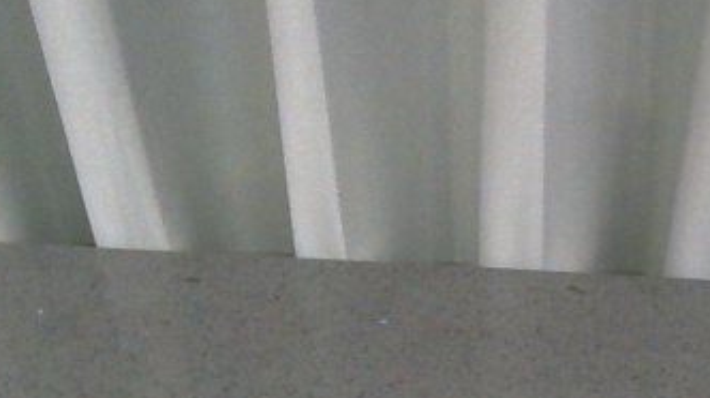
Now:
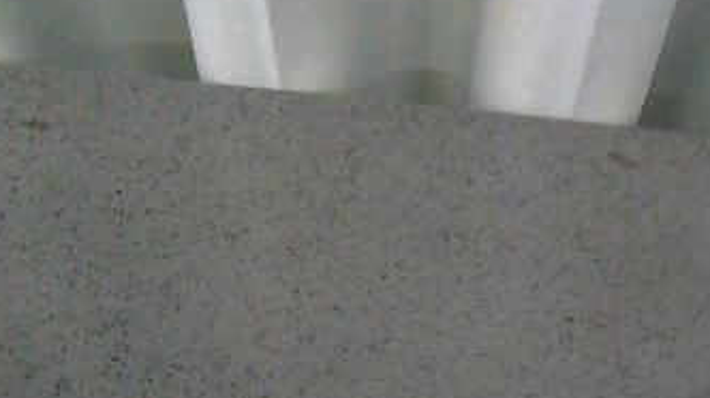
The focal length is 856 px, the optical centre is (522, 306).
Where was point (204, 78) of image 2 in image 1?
[298, 255]
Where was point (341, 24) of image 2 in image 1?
[386, 214]
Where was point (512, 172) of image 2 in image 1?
[497, 297]
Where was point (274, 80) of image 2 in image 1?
[343, 254]
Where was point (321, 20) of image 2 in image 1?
[373, 210]
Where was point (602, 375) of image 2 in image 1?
out of view
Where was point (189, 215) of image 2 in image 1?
[281, 321]
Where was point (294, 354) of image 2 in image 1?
[339, 388]
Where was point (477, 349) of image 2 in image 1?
[461, 387]
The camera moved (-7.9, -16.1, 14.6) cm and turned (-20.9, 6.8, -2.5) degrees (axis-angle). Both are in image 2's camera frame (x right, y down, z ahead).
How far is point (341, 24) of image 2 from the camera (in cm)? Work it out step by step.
In image 1: (386, 214)
Lens distortion: small
Without the rotation = (386, 214) rotated by (20.9, -6.8, 2.5) degrees = (267, -149)
Disparity in y = -149 − 24 = -173 px
Pixels from centre = -149 − 306 = -455 px
Depth = (focal length × move down − pixels from centre × move ahead) ÷ disparity = (856 × (-16.1) − (-455) × 14.6) ÷ (-173) = (-13781.6 − (-6643)) ÷ (-173) = -7138.6 ÷ (-173) = 41.3 cm
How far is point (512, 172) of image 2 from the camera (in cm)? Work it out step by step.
In image 1: (497, 297)
Lens distortion: small
Without the rotation = (497, 297) rotated by (20.9, -6.8, 2.5) degrees = (395, -37)
Disparity in y = -37 − 172 = -209 px
Pixels from centre = -37 − 306 = -343 px
Depth = (focal length × move down − pixels from centre × move ahead) ÷ disparity = (856 × (-16.1) − (-343) × 14.6) ÷ (-209) = (-13781.6 − (-5007.8)) ÷ (-209) = -8773.8 ÷ (-209) = 42.0 cm
